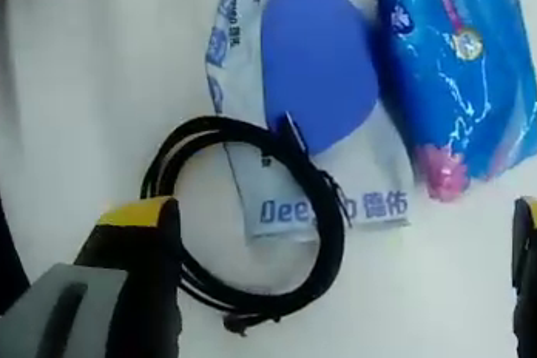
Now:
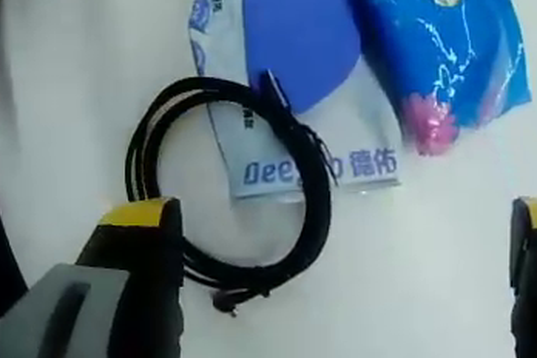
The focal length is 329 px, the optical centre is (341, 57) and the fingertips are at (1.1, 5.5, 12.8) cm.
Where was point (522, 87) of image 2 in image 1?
[534, 140]
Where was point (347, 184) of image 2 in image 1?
[360, 224]
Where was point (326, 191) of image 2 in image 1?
[340, 232]
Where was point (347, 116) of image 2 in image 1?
[363, 161]
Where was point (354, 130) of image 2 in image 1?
[369, 174]
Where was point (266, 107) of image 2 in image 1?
[284, 150]
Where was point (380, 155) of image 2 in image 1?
[392, 197]
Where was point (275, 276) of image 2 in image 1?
[287, 304]
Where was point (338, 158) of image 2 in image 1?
[352, 199]
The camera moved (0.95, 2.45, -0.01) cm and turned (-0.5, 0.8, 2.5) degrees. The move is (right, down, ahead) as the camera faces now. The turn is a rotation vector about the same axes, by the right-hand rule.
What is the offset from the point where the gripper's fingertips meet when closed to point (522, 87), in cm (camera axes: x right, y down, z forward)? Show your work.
Match in image 1: (534, 140)
Lens distortion: too large to triangulate
Depth by eye ≈ 15.7 cm
Right of the camera ≈ 9.7 cm
Down from the camera ≈ 1.6 cm
From the fingertips = (right, down, depth) - fingertips = (9.7, 1.6, 15.7) - (1.1, 5.5, 12.8) = (8.6, -3.9, 2.9) cm
Would the fingertips close on that exact spot? no
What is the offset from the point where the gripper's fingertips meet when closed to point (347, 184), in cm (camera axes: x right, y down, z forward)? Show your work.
Match in image 1: (360, 224)
Lens distortion: too large to triangulate
Depth by eye ≈ 17.3 cm
Right of the camera ≈ 0.3 cm
Down from the camera ≈ 7.1 cm
From the fingertips = (right, down, depth) - fingertips = (0.3, 7.1, 17.3) - (1.1, 5.5, 12.8) = (-0.8, 1.6, 4.5) cm
Would the fingertips close on that exact spot? no
